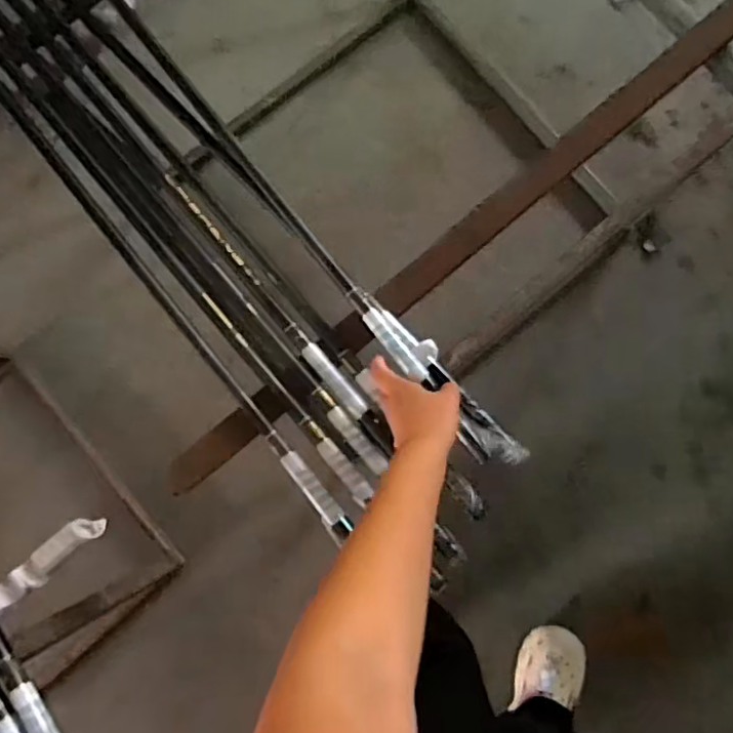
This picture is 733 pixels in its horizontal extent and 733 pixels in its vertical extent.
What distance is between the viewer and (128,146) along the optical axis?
0.712 metres

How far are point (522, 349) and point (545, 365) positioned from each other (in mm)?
59

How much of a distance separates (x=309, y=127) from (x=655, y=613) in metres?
1.151

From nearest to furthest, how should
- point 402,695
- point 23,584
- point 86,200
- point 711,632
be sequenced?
point 402,695 < point 23,584 < point 86,200 < point 711,632

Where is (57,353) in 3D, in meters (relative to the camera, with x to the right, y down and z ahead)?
(-0.569, -0.027, 1.174)

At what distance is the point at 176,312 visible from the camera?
0.683 m

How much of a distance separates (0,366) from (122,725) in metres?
0.676

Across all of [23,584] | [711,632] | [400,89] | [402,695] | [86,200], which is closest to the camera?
[402,695]

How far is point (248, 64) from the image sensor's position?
1.314m

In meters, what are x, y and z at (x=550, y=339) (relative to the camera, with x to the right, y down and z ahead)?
(0.379, -0.056, 1.241)

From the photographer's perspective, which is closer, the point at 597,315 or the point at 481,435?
the point at 481,435

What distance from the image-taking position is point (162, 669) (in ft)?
3.635

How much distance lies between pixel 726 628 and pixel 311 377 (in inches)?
36.04

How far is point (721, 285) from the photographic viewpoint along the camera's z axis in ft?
3.649

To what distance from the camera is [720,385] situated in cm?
112.1

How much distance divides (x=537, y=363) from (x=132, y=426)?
809 millimetres

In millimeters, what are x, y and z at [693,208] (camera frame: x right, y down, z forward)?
(612, -296, 1101)

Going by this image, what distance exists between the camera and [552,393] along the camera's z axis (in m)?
1.253

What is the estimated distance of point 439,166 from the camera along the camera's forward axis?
1.222 meters

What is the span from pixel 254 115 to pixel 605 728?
1.324 m

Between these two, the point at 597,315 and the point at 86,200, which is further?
the point at 597,315

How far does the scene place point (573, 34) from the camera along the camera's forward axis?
4.010 feet

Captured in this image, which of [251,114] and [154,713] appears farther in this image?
[251,114]
